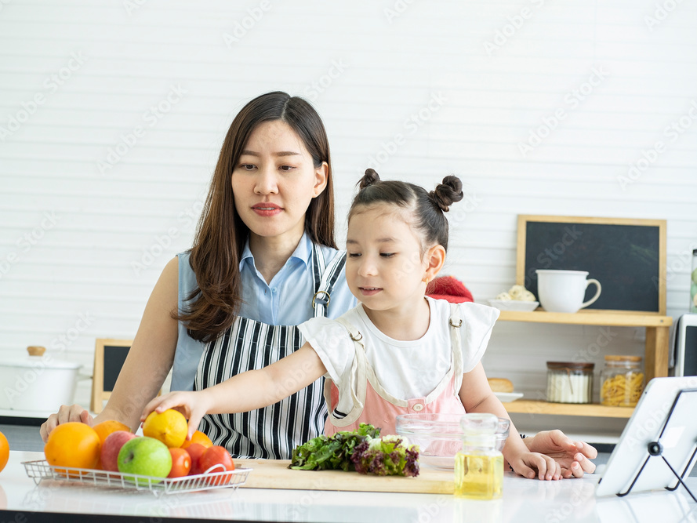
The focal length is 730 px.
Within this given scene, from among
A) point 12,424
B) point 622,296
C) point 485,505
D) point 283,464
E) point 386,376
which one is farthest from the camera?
point 622,296

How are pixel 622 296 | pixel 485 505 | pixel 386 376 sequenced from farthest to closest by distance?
pixel 622 296, pixel 386 376, pixel 485 505

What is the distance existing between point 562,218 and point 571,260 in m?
0.24

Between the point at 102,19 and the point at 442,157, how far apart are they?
6.81 ft

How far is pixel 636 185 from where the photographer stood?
159 inches

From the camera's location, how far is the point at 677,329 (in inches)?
141

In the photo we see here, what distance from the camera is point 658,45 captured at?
4048 millimetres

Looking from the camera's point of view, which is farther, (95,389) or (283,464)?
(95,389)

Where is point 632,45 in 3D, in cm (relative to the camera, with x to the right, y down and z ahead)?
(159, -121, 406)

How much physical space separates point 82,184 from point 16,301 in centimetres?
75

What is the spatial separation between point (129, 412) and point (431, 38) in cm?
298

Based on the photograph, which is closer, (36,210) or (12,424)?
(12,424)

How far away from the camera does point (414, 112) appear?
4.06 meters

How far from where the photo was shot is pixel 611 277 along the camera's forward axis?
4.01 meters

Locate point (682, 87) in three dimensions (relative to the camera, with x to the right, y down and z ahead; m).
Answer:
(1.86, -0.97, 4.04)

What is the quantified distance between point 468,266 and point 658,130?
1.30m

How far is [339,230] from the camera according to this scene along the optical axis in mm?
3779

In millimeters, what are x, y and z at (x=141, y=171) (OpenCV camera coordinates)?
(-1168, -509, 4093)

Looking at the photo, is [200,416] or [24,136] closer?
[200,416]

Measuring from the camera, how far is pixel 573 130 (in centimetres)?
404

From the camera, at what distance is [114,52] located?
13.5ft

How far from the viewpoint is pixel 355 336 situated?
1.61 m

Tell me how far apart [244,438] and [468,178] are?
2.59m
